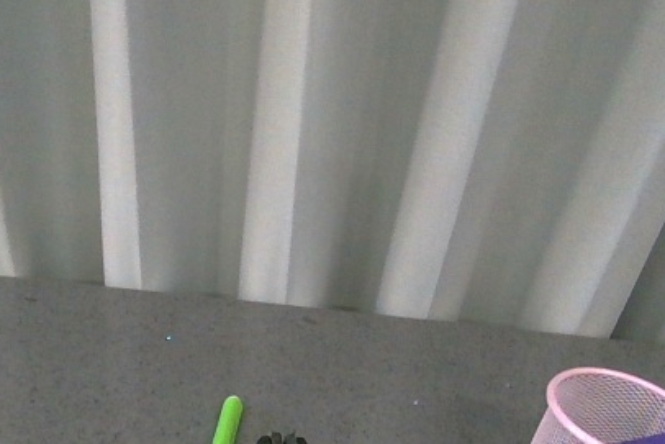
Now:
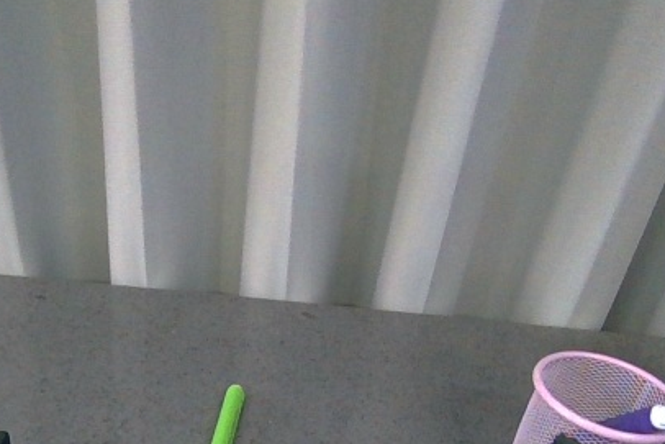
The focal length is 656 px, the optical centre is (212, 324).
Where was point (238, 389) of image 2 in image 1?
[236, 400]
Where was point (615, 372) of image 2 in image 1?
[632, 391]
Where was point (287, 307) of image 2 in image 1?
[287, 311]
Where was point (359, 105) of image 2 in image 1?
[364, 104]
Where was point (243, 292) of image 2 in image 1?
[241, 295]
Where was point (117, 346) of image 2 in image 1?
[110, 353]
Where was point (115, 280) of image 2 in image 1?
[109, 282]
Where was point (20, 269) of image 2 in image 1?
[10, 269]
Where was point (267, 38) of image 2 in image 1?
[269, 33]
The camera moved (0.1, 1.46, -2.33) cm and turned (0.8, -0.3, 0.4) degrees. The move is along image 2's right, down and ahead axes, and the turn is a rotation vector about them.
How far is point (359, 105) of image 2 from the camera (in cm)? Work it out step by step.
In image 1: (364, 104)
Lens distortion: small
Corrected for the turn = (364, 104) rotated by (-0.8, 0.3, -0.4) degrees = (365, 113)
Disparity in y = 113 - 105 = 8 px, too small to triangulate
Depth by eye ≈ 60.7 cm
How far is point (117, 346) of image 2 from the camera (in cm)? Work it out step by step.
In image 1: (110, 353)
Lens distortion: small
Corrected for the turn = (110, 353) rotated by (-0.8, 0.3, -0.4) degrees = (114, 363)
Disparity in y = 363 - 346 = 17 px
Pixels from centre = 363 - 324 = 39 px
Depth = (focal length × move down - pixels from centre × move ahead) / disparity = (656 × 1.46 - 39 × (-2.33)) / 17 = (957.76 - (-90.87)) / 17 = 1048.63 / 17 = 61.7 cm
